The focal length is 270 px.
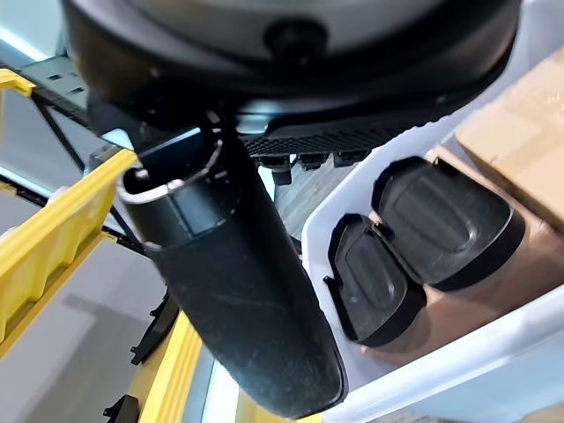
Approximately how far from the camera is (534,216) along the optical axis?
295mm

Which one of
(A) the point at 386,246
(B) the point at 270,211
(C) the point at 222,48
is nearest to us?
(C) the point at 222,48

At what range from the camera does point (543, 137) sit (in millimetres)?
338

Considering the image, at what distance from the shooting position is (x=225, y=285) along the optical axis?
0.210 feet

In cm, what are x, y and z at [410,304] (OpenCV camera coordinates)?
(17.5, 11.2, 35.7)

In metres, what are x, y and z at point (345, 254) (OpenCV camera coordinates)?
(0.127, 0.064, 0.521)

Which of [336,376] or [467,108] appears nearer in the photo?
[336,376]

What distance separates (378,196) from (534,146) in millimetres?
223

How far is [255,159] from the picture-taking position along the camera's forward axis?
0.302ft

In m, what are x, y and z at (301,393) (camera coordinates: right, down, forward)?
(0.007, 0.053, 0.082)

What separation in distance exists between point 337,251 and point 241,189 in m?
0.510

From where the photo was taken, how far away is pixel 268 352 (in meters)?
0.074

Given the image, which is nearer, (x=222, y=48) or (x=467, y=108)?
(x=222, y=48)

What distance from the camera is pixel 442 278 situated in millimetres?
324

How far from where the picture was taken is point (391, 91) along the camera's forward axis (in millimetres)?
56

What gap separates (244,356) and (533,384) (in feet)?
1.422

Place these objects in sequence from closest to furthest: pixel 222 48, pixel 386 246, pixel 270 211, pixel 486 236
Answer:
pixel 222 48 < pixel 270 211 < pixel 486 236 < pixel 386 246

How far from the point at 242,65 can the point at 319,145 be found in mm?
34

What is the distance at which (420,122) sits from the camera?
6.5 centimetres

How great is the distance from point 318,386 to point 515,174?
41.1cm

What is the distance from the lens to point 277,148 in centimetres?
7.6

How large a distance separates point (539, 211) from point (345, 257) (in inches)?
11.17

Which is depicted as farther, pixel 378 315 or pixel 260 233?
pixel 378 315
